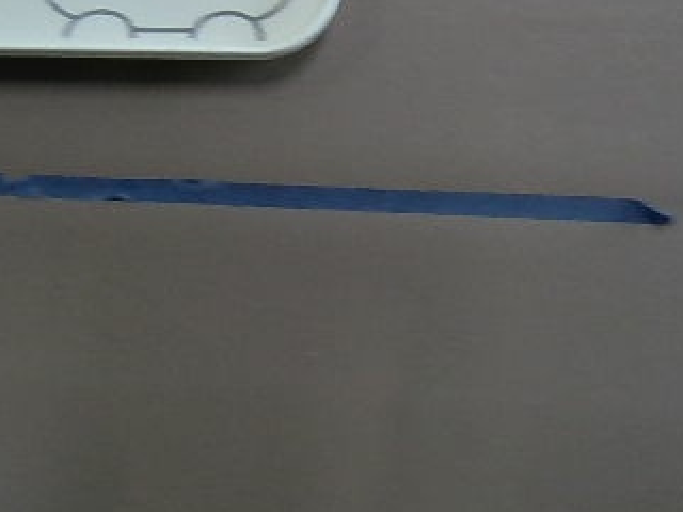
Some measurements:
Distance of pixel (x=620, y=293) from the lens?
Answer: 39.4 cm
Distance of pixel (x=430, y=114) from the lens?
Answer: 41.1 cm
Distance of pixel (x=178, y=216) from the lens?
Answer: 40.4 cm
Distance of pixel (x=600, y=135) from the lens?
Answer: 40.7 cm
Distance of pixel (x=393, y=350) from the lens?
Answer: 39.1 cm
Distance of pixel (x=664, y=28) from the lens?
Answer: 41.6 cm
